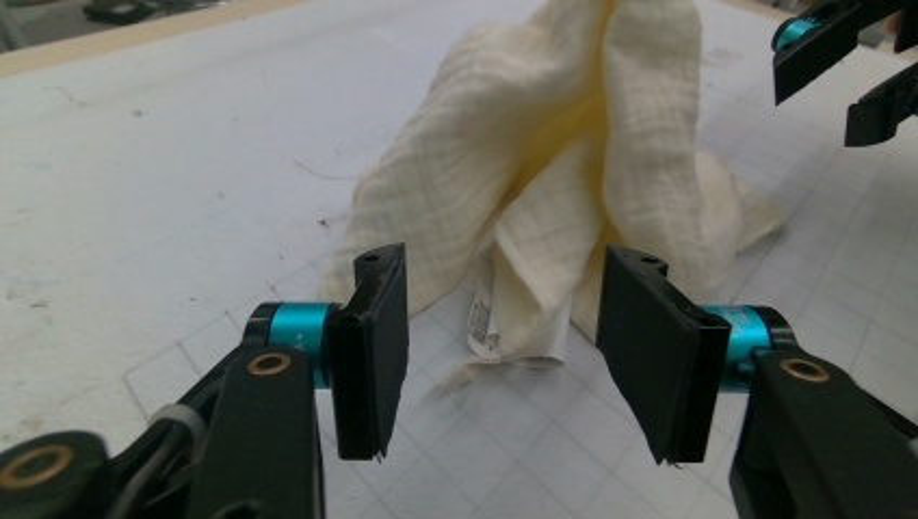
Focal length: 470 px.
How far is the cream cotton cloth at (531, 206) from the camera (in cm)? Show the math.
Real size ≈ 12.3 cm
Endpoints: (463, 38), (581, 329)
Size in the image = √((581 - 463)² + (329 - 38)²) = 314 px
Distance from the camera = focal length · real size / size in the image = 470 · 12.3 / 314 = 18.4 cm
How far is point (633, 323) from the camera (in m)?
0.090
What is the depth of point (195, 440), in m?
0.061
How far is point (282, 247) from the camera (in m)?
0.214
